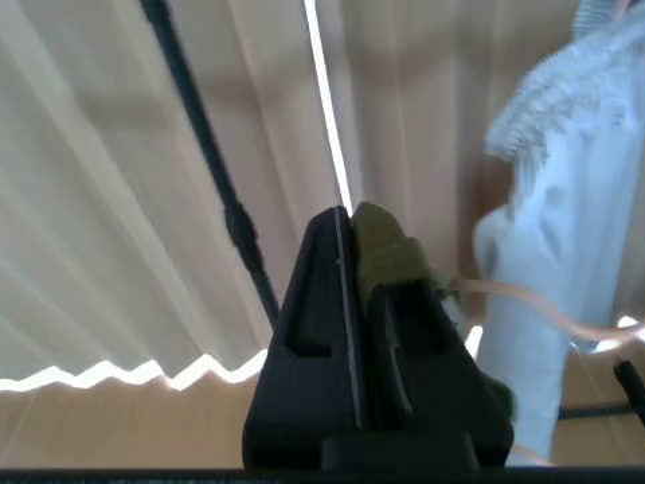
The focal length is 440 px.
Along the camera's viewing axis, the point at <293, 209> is 35.6 inches out.
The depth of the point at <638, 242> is 38.2 inches.
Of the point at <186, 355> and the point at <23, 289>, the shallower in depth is the point at <23, 289>.
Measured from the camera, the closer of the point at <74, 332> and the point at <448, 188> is the point at <448, 188>.
